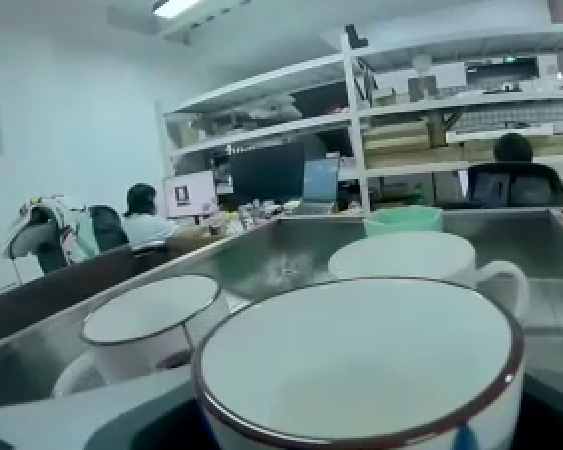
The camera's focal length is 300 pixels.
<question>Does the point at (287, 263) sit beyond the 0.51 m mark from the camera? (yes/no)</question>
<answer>no</answer>
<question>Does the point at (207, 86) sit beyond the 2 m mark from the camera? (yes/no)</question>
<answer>yes</answer>
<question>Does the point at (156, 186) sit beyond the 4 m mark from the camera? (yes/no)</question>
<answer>no</answer>
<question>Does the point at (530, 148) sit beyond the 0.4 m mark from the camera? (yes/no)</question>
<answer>yes</answer>
